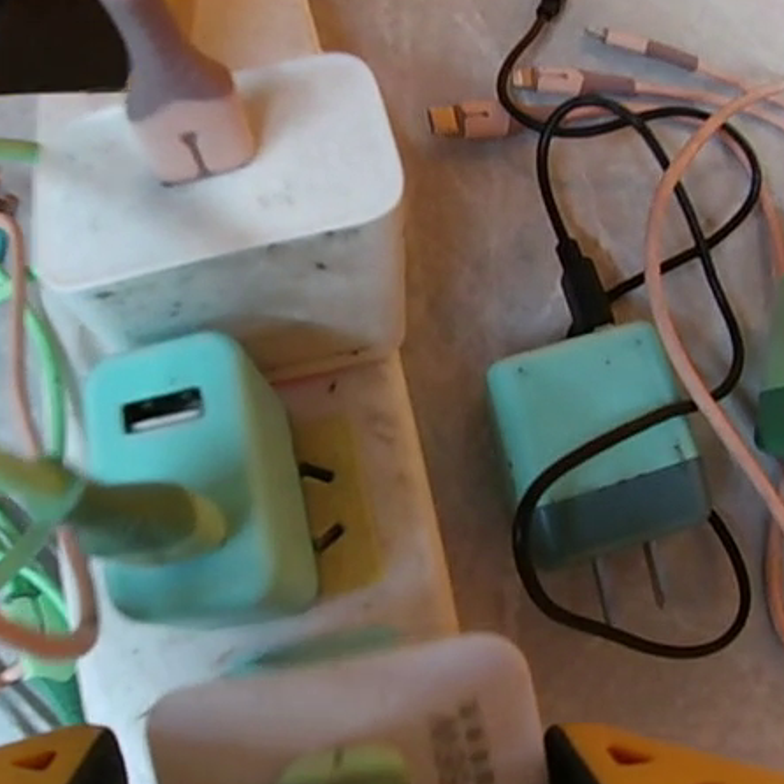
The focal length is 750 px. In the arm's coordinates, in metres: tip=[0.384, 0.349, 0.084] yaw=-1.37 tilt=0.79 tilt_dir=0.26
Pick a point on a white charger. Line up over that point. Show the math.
White charger: at (348, 716)
Where the gripper would land: (343, 738)
Gap right in the image: about 0.001 m
Gap up in the image: about 0.005 m
Image right, in the arm's axes = (cos(yaw), sin(yaw)) = (cos(-1.37), sin(-1.37)) = (0.199, -0.980)
Image up, in the arm's axes = (-sin(yaw), cos(yaw)) = (0.980, 0.199)
Move = gap right * image right + gap up * image up = 0.001 * (0.199, -0.980) + 0.005 * (0.980, 0.199) = (0.005, 0.000) m
New position = tip + move = (0.384, 0.349) + (0.005, 0.000) = (0.389, 0.349) m
Length of the move = sqrt(0.005^2 + 0.000^2) = 0.005 m
Already lined up (within 0.02 m)? 0.005 < 0.02, so yes
